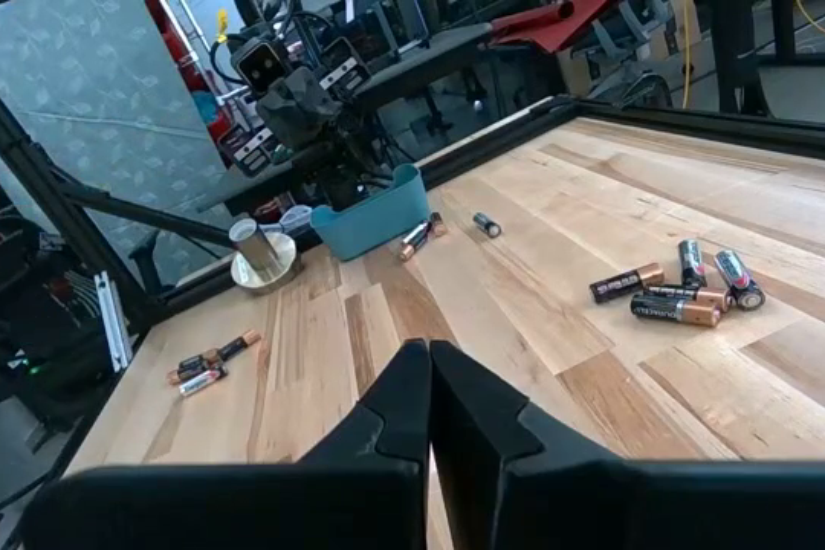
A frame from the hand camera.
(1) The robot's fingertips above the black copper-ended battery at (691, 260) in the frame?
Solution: No.
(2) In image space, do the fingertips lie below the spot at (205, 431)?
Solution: No.
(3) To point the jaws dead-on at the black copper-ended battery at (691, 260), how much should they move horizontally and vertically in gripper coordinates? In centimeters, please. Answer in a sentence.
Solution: The in-plane displacement from the gripper axis to the black copper-ended battery at (691, 260) amounts to 19.9 cm to the right and 5.5 cm down.
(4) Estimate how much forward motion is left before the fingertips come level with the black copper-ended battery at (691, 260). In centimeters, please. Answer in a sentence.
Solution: The forward distance from the fingertips along the approach axis to the black copper-ended battery at (691, 260) is 22.8 cm.
